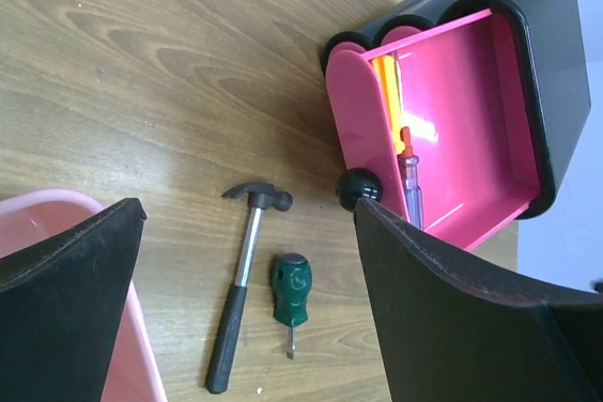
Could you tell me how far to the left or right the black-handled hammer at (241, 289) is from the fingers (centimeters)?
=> Around 1.2 cm to the left.
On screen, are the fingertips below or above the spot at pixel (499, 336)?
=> In the photo, the fingertips are above the spot at pixel (499, 336).
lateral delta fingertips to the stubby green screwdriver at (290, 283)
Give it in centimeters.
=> Should be 2.9 cm to the right.
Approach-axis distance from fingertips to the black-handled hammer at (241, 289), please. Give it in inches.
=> Still 2.0 in.
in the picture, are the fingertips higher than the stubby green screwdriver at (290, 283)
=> Yes.
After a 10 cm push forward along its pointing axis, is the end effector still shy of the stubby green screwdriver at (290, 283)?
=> No
